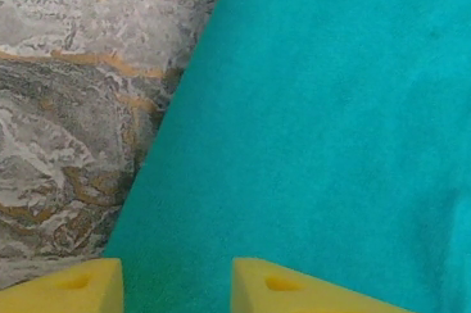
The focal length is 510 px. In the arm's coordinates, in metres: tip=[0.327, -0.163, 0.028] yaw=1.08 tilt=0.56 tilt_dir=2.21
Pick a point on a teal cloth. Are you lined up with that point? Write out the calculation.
Teal cloth: at (366, 134)
Spot straight below the gripper: (164, 271)
Gap right in the image ≈ 0.047 m
Gap up in the image ≈ 0.027 m
Image right, in the arm's axes = (cos(yaw), sin(yaw)) = (cos(1.08), sin(1.08)) = (0.471, 0.882)
Image up, in the arm's axes = (-sin(yaw), cos(yaw)) = (-0.882, 0.471)
Move = gap right × image right + gap up × image up = 0.047 × (0.471, 0.882) + 0.027 × (-0.882, 0.471) = (-0.002, 0.054) m
New position = tip + move = (0.327, -0.163) + (-0.002, 0.054) = (0.325, -0.109) m
Length of the move = √((-0.002)² + 0.054²) = 0.054 m
Lined up (within 0.02 m)? 0.054 ≥ 0.02, so no
